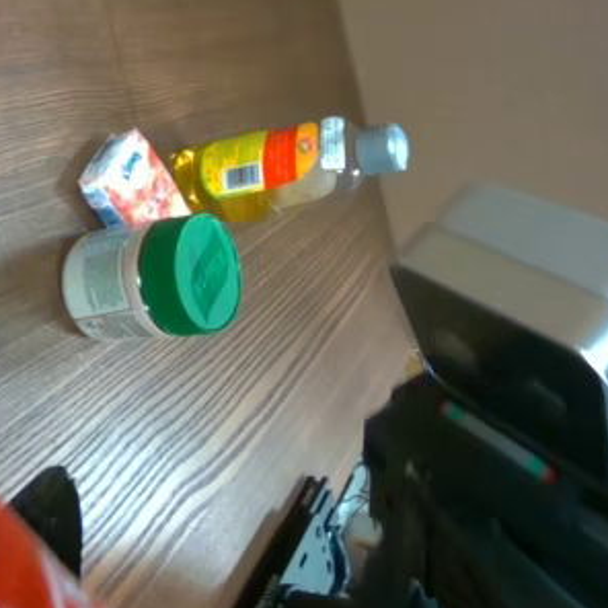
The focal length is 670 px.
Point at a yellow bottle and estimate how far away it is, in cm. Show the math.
Location: (263, 171)
Opposite edges: (284, 129), (301, 203)
Apparent size = sqrt((301 - 284)**2 + (203 - 129)**2) = 76 px
True size ~ 5.1 cm
Depth = focal length * true size / apparent size = 670 * 5.1 / 76 = 45.0 cm
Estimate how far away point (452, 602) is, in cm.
8.1
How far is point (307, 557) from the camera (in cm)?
54.0
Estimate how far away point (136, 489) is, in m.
0.414
